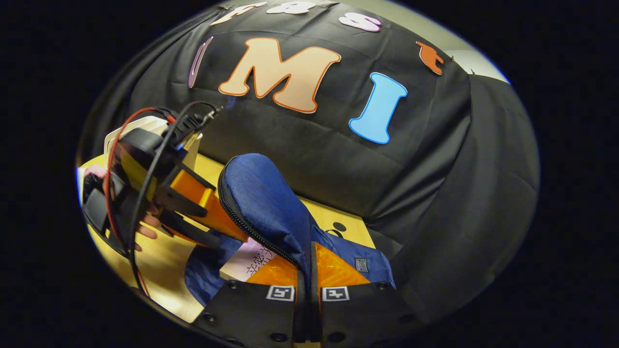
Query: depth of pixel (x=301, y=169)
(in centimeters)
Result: I'd estimate 50.4 centimeters.
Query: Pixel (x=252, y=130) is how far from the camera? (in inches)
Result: It's roughly 18.1 inches from the lens.
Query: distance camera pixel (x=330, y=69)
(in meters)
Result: The camera is 0.348 meters from pixel (x=330, y=69).
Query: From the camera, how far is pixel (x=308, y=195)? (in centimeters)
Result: It's 54.8 centimeters away.
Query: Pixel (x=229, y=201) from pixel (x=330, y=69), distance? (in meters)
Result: Best guess: 0.473 meters.
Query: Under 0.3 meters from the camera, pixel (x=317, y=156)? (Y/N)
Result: N
